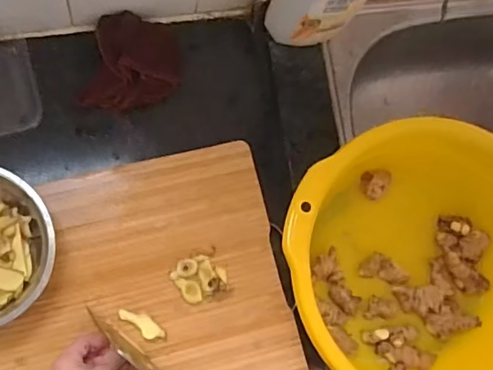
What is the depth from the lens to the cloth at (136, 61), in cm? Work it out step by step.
Opposite edges: (128, 11), (128, 112)
Real span across the line of sight ≈ 11.9 cm
Apparent span = 112 − 11 = 101 px
Focal length ≈ 510 px
Depth = focal length × real span / apparent span = 510 × 11.9 / 101 = 60.1 cm
